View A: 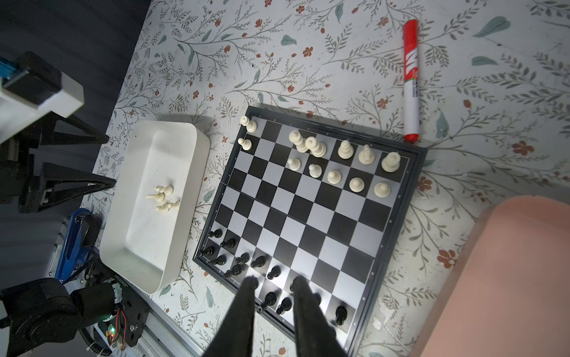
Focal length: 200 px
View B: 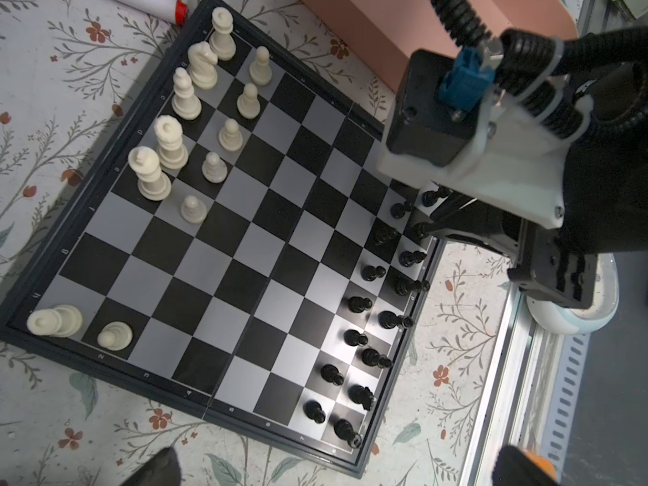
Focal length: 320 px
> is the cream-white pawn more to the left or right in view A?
right
